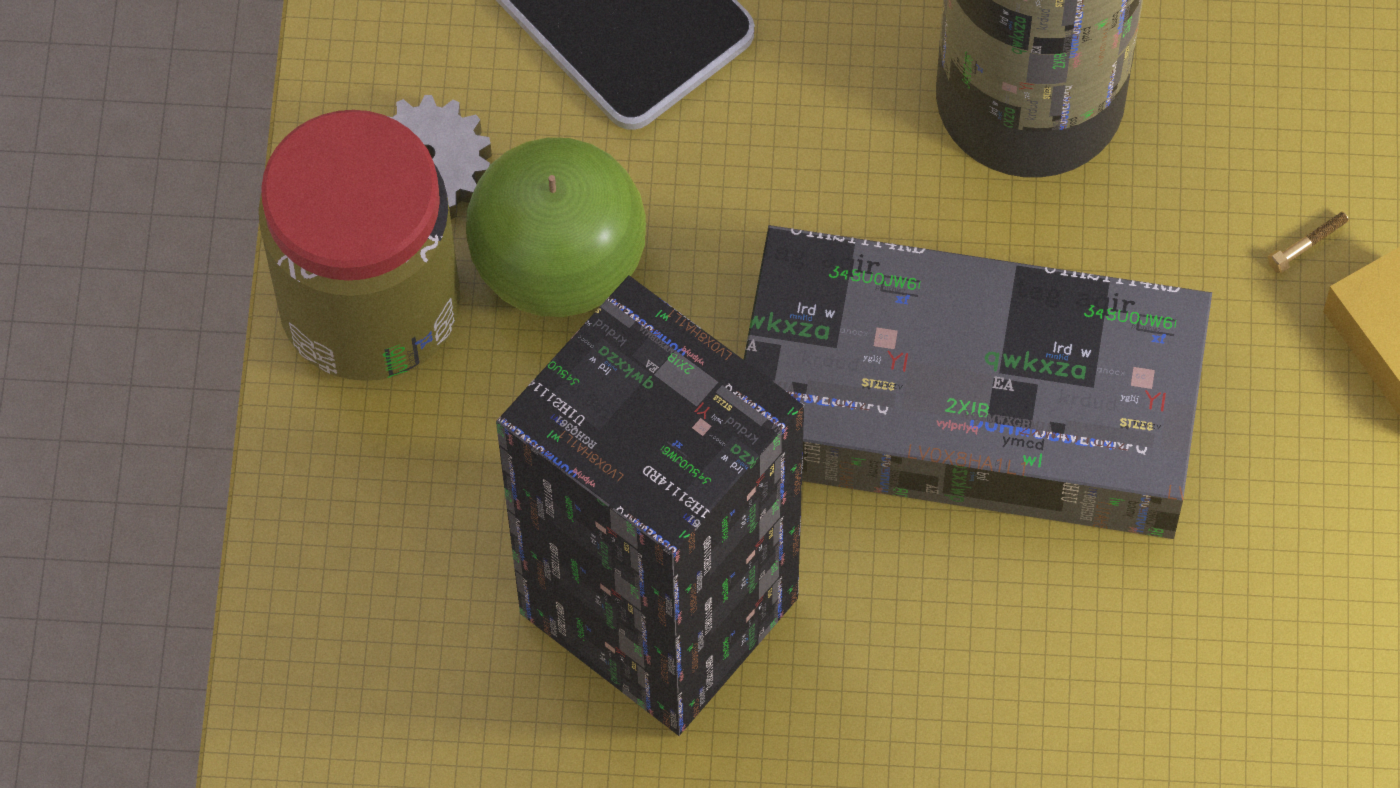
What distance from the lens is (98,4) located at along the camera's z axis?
2.576 metres

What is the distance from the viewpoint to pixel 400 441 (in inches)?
68.37

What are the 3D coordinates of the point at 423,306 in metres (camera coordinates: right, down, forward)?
(-0.105, -0.033, 1.702)

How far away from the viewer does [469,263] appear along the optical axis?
1.767 m

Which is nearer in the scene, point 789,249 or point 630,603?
point 630,603

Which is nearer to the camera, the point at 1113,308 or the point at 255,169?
the point at 1113,308

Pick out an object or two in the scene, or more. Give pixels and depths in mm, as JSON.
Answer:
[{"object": "box", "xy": [654, 503], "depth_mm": 1525}, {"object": "jar", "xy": [359, 245], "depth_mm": 1655}]

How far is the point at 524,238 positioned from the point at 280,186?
0.099m

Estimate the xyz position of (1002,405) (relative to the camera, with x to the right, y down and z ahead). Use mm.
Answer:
(114, 4, 1697)

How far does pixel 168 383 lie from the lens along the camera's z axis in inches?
97.62

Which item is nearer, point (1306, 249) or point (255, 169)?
point (1306, 249)

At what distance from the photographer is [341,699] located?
1.694 metres

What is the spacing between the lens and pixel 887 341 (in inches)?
67.24

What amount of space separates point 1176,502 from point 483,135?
31.9 cm

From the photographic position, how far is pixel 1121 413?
1695 millimetres

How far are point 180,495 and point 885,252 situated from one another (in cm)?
81.8

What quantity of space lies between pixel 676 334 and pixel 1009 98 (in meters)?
0.234

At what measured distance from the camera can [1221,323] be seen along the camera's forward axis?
5.754 ft
